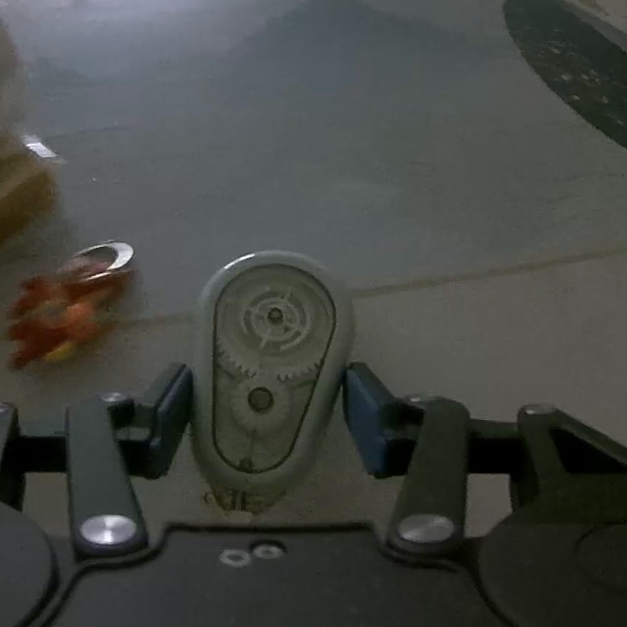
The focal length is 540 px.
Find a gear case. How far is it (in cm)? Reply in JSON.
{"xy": [271, 363], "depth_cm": 13.4}
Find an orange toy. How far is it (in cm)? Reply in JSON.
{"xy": [65, 313], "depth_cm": 19.1}
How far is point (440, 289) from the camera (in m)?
0.21
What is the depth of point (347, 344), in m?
0.14
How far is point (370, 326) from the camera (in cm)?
20.1
